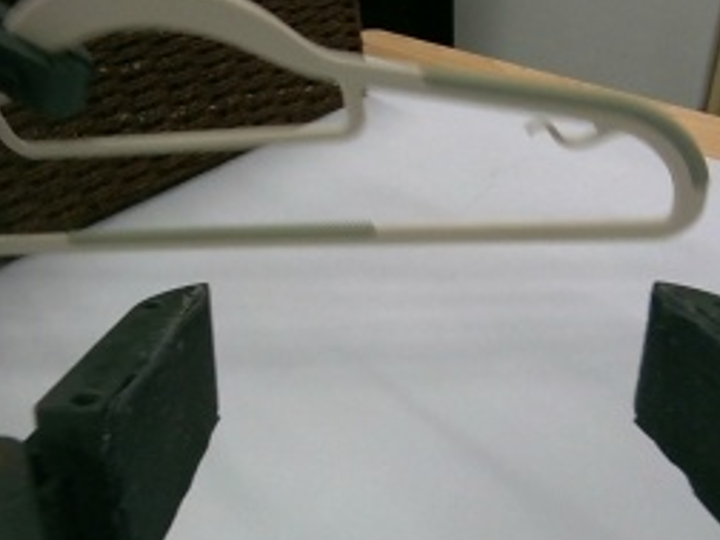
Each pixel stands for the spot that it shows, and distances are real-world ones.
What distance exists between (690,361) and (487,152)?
357 mm

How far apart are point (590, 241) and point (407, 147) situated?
0.16m

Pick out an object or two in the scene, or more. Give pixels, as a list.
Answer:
- hanger (341, 232)

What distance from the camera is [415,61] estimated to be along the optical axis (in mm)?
602

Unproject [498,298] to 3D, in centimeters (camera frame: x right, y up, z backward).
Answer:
(7.1, -1.5, -31.5)

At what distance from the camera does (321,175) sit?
43.5 centimetres

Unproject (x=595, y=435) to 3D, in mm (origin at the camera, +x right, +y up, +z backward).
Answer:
(95, -67, -245)

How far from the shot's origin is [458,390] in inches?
10.74

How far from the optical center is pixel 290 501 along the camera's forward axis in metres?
0.24

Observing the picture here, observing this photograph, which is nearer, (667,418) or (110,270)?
(667,418)

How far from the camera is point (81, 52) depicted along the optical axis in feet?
0.77

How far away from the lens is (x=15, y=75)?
0.23 m

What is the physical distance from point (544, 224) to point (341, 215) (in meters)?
0.12

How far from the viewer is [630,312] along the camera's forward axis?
11.58 inches

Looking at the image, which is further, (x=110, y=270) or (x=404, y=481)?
(x=110, y=270)

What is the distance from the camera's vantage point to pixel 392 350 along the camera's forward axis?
297mm

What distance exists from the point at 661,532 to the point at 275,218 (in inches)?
10.91

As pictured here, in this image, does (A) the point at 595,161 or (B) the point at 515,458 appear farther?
(A) the point at 595,161
